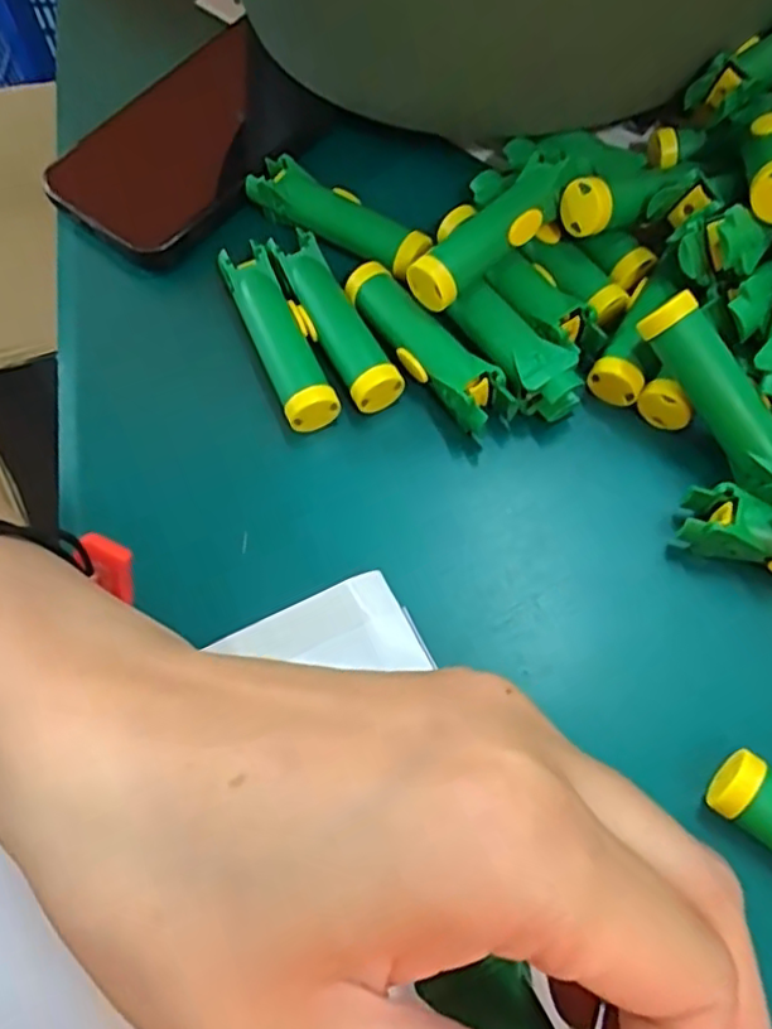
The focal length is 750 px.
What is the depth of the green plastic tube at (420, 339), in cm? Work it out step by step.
Opposite edges: (360, 264), (510, 417)
True span ≈ 8.0 cm
Span in the image = √((510 - 360)² + (417 - 264)²) = 214 px
Depth = focal length × true span / span in the image = 750 × 8.0 / 214 = 28.0 cm
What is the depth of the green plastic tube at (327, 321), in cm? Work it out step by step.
Opposite edges: (270, 239), (375, 413)
True span ≈ 7.8 cm
Span in the image = √((375 - 270)² + (413 - 239)²) = 203 px
Depth = focal length × true span / span in the image = 750 × 7.8 / 203 = 28.8 cm
